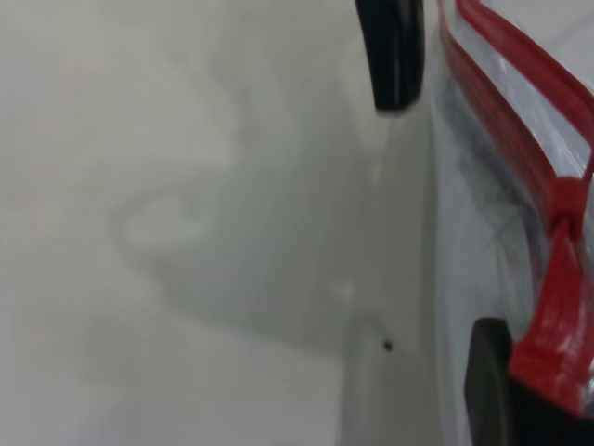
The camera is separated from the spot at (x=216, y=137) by 32.9 centimetres.
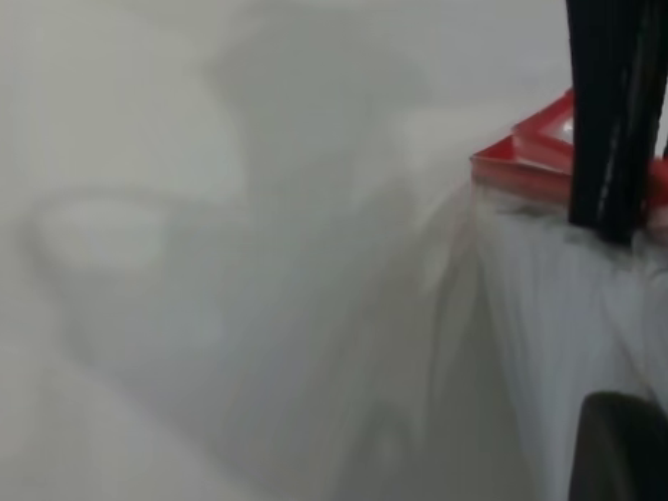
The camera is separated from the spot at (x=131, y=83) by 36.3 centimetres.
